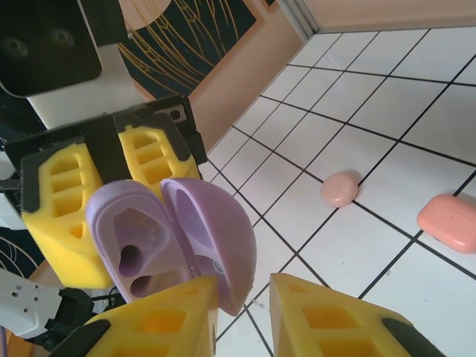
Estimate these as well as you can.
If the gripper's fingertips are the origin and the axes are the camera's (x right, y down, z forward), what are the lid's coordinates in centimetres? Answer: [-0.8, -2.2, -1.5]
